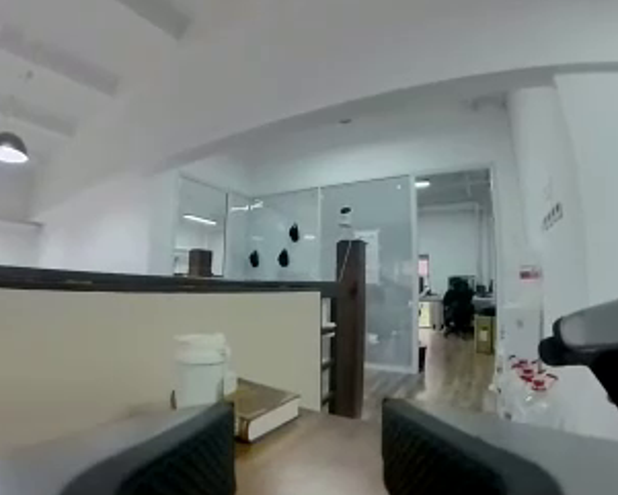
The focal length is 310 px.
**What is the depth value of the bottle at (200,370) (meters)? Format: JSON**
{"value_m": 0.40}

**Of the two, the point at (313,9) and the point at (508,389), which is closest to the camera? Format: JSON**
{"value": "point at (508,389)"}

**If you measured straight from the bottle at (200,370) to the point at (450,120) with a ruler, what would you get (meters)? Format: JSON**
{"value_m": 3.90}

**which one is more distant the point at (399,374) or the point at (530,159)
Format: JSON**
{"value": "point at (399,374)"}

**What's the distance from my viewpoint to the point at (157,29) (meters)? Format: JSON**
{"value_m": 2.79}

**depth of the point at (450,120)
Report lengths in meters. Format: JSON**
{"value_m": 3.37}

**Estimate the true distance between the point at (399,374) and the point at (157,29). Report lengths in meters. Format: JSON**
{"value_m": 4.67}

